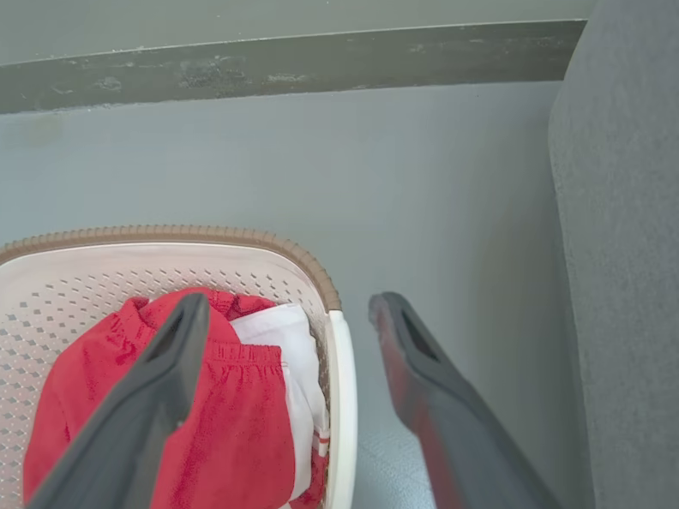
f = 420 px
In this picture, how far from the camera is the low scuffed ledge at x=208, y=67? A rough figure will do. 47 centimetres
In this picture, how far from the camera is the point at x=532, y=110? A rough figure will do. 48 centimetres
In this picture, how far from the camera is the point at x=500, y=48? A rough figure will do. 46 centimetres
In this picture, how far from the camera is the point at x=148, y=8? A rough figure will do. 49 centimetres
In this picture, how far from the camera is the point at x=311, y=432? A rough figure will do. 28 centimetres
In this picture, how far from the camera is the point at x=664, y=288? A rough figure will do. 20 centimetres
